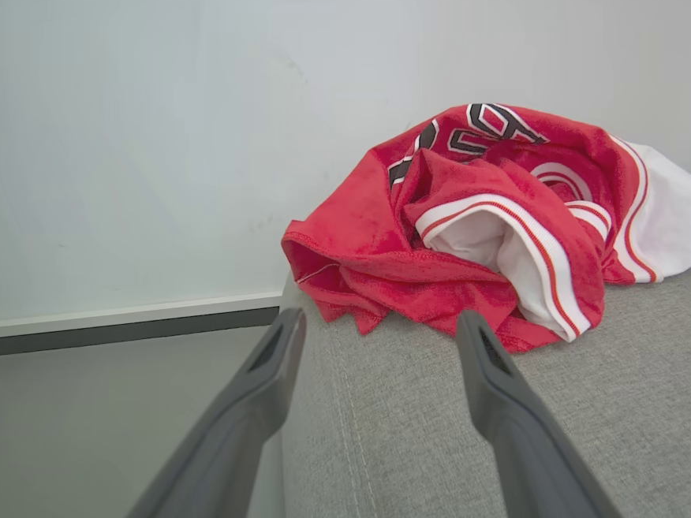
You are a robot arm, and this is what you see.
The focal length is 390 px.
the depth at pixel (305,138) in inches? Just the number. 22.3
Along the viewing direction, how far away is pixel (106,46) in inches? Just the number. 18.8
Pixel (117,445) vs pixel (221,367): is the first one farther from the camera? no
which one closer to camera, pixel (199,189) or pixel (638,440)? pixel (638,440)
